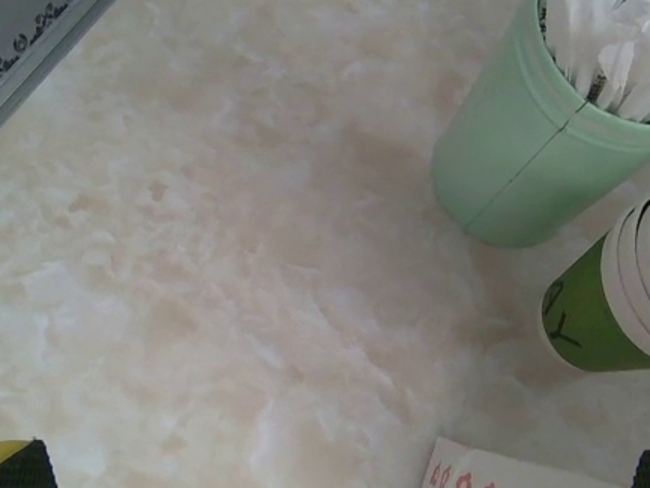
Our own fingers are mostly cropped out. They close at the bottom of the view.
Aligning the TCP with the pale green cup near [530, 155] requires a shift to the right.
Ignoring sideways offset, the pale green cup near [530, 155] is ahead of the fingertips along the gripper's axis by 23 cm.
